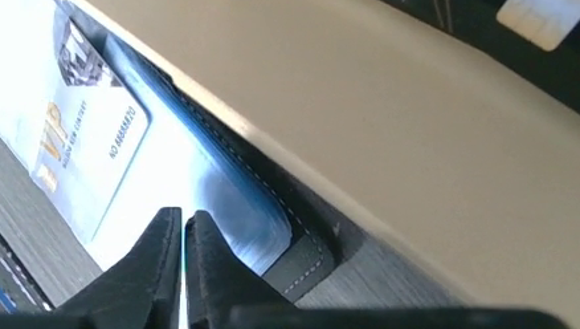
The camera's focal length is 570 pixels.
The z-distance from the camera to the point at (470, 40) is 8.6 cm.
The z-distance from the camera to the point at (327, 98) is 8.0 cm.
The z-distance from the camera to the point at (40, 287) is 29.7 cm.
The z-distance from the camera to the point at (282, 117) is 7.5 cm.
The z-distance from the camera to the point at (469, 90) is 8.6 cm.
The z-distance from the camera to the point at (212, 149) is 14.0 cm.
